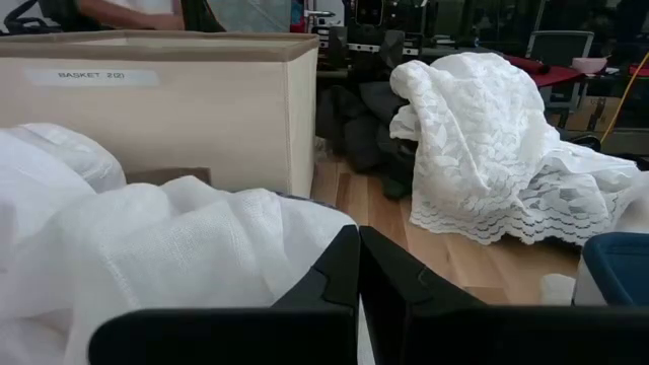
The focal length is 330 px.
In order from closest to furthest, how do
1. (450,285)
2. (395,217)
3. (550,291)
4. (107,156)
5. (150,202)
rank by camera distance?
(450,285)
(150,202)
(107,156)
(550,291)
(395,217)

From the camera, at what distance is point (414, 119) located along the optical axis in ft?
1.332

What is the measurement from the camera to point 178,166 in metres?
0.267

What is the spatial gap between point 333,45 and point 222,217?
17.38 inches

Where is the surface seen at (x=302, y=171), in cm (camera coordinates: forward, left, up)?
(33.7, 2.8, 1.3)

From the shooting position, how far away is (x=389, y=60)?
0.489 meters

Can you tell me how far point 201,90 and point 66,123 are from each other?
0.359 ft

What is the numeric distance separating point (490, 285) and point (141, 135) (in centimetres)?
34.0

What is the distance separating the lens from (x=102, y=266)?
0.124 meters

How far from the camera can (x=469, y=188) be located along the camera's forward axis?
363mm

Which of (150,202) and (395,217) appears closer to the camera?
(150,202)

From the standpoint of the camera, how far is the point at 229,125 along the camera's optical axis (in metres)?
0.251

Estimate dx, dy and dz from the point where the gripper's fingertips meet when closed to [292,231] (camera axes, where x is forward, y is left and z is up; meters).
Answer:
(0.041, 0.028, -0.003)

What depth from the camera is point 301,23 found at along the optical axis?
2.398m

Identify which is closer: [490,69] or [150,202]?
[150,202]

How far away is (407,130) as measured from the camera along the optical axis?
41.5 centimetres

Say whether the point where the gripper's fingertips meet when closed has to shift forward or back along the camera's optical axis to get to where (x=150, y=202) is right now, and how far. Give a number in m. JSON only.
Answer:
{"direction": "forward", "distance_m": 0.044}

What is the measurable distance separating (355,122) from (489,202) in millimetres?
228

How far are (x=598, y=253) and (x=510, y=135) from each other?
0.730ft

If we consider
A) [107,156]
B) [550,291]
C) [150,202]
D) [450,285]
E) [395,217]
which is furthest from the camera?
[395,217]

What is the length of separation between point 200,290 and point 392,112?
0.360 meters

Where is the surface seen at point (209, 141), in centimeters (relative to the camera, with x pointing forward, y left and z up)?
(25.7, 9.4, 3.3)

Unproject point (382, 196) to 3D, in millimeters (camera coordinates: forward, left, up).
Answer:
(477, -76, -17)

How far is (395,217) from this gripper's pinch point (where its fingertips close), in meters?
0.329

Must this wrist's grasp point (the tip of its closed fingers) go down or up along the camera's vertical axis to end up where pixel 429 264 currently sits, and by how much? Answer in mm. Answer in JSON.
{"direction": "down", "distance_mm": 66}

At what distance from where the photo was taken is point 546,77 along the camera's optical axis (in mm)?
2134

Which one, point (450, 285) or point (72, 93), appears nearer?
point (450, 285)
